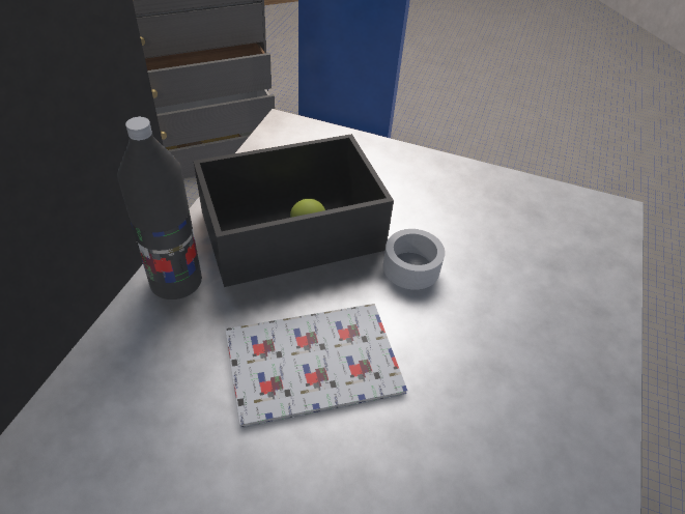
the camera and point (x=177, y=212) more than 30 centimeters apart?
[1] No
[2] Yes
2

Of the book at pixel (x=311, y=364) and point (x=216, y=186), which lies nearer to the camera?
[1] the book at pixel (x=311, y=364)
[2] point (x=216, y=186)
1

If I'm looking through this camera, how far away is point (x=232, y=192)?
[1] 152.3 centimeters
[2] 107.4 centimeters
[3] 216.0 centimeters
2

